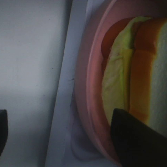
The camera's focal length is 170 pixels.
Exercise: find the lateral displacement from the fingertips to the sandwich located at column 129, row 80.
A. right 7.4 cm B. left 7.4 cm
A. right 7.4 cm

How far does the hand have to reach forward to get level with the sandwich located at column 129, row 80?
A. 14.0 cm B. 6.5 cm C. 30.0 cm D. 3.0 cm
B. 6.5 cm

